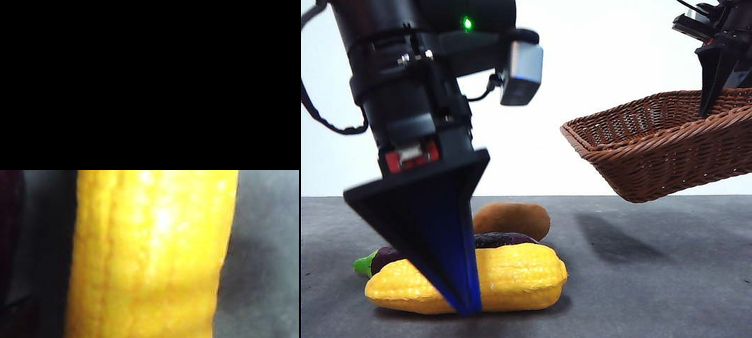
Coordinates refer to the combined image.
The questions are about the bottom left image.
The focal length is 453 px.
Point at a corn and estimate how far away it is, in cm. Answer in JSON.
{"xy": [147, 264], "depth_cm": 11.3}
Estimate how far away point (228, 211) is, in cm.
12.8
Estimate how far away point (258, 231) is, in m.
0.156
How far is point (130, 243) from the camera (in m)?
0.112
